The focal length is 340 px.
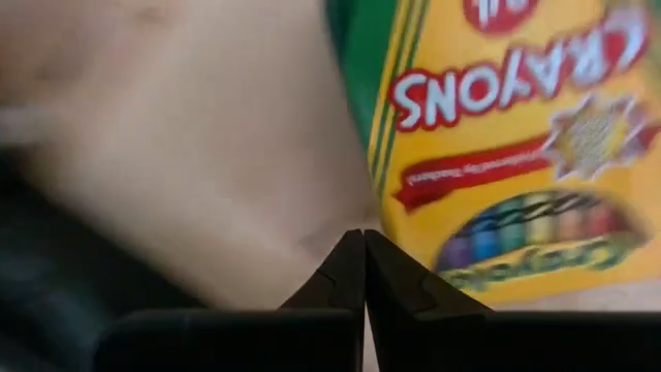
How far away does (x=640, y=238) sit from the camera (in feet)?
0.293

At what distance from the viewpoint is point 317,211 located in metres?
0.123

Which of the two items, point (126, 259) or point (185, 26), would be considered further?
point (126, 259)

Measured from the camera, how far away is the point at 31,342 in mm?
131

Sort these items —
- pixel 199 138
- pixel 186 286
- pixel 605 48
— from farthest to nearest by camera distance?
pixel 186 286
pixel 199 138
pixel 605 48

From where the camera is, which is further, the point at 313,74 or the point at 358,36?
the point at 313,74

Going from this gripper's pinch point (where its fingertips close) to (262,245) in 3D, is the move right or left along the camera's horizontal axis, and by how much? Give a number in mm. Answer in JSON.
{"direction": "left", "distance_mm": 37}

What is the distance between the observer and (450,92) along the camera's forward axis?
79mm

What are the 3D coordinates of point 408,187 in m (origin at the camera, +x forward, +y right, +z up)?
(0.088, 0.020, 0.000)

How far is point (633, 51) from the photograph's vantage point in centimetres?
7.3

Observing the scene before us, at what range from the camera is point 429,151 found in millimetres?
84

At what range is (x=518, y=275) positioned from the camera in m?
0.097

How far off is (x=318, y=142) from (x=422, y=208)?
0.043 meters

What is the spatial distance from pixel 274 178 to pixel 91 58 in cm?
7.1

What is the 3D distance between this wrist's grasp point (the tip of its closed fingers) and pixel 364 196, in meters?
0.020

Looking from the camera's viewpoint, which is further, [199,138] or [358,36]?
[199,138]

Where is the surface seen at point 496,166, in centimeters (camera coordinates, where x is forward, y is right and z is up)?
(8.5, 4.2, 0.6)

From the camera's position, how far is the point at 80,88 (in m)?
0.112

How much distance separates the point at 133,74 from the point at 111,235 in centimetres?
6.5

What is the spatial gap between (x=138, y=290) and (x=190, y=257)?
0.025 meters

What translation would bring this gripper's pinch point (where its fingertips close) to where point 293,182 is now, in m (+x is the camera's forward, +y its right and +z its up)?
(0.010, -0.024, 0.022)

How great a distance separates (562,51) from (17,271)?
18.6 cm

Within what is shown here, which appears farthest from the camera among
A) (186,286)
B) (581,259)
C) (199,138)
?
(186,286)

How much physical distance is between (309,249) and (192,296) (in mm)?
57

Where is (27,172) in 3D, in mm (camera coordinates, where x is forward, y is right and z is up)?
(125, -116, 7)

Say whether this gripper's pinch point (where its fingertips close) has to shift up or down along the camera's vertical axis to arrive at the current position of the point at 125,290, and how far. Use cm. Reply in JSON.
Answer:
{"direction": "down", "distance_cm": 2.2}

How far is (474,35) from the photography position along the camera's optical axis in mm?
74
